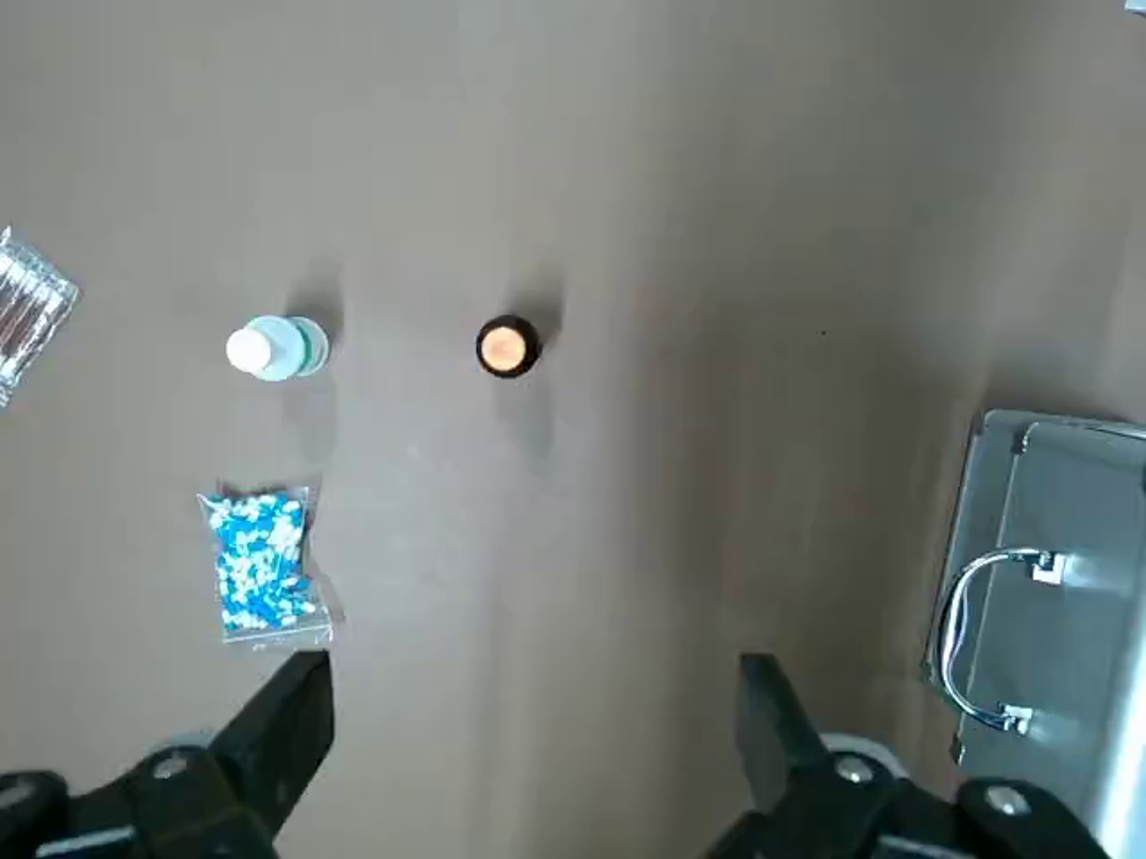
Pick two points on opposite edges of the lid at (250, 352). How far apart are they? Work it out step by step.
True size ≈ 2.8 cm
Edges: (232, 334), (264, 366)
Size in the image = √((264 - 232)² + (366 - 334)²) = 45 px
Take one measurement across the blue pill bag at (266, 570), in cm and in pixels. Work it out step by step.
True size ≈ 13.3 cm
Edges: (253, 494), (280, 644)
Size in the image = √((280 - 253)² + (644 - 494)²) = 152 px
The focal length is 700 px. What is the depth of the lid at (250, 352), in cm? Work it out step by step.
Depth = focal length × true size / size in the image = 700 × 2.8 / 45 = 43.6 cm
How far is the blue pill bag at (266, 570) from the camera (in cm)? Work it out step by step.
Depth = focal length × true size / size in the image = 700 × 13.3 / 152 = 61.2 cm
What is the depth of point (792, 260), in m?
0.553
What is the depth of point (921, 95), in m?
0.535
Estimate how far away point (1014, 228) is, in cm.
55.3
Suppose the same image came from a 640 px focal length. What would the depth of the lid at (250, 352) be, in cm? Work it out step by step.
Depth = focal length × true size / size in the image = 640 × 2.8 / 45 = 39.8 cm
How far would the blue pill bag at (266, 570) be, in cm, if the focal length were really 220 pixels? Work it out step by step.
Depth = focal length × true size / size in the image = 220 × 13.3 / 152 = 19.2 cm
